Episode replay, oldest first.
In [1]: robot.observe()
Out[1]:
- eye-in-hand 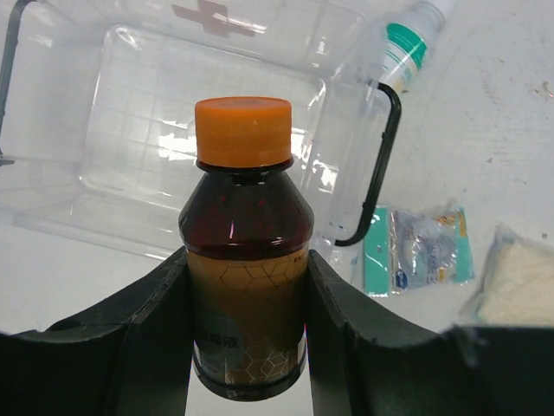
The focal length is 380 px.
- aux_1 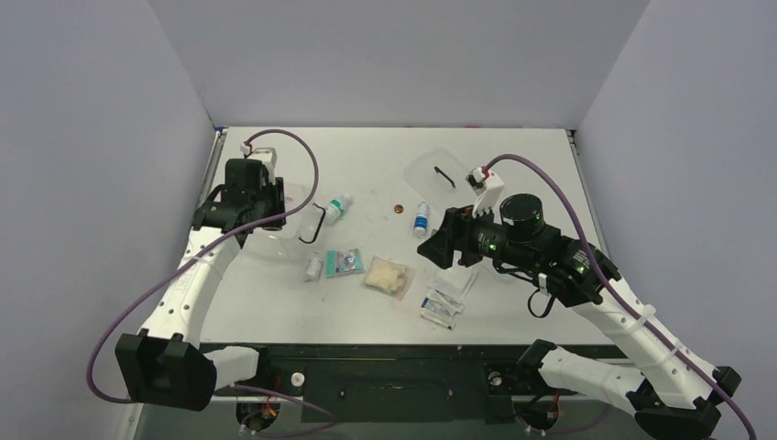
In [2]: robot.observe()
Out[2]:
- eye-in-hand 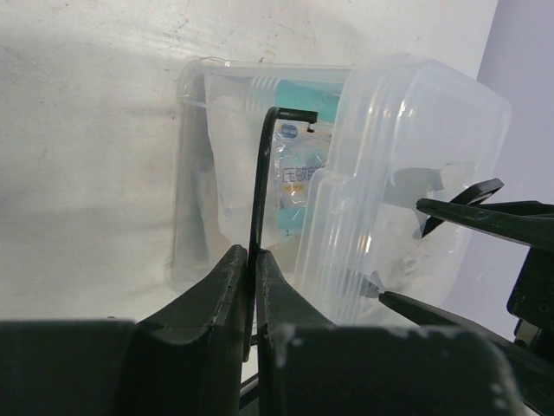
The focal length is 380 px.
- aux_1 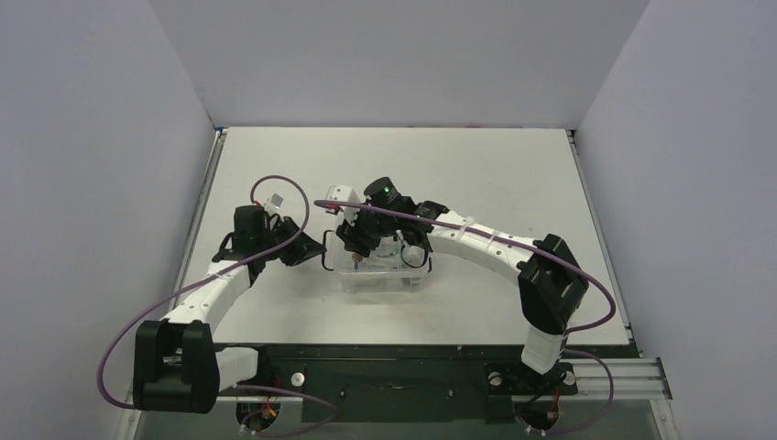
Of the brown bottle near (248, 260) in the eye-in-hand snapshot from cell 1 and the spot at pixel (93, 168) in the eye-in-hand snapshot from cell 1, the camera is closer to the brown bottle near (248, 260) in the eye-in-hand snapshot from cell 1.
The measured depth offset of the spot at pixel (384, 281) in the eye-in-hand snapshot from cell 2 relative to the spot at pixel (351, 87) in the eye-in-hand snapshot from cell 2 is 5.5 cm.
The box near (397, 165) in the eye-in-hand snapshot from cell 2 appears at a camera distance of 14.9 cm.
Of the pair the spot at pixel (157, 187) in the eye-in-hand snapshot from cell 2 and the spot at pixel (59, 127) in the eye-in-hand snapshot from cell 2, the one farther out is the spot at pixel (157, 187) in the eye-in-hand snapshot from cell 2.
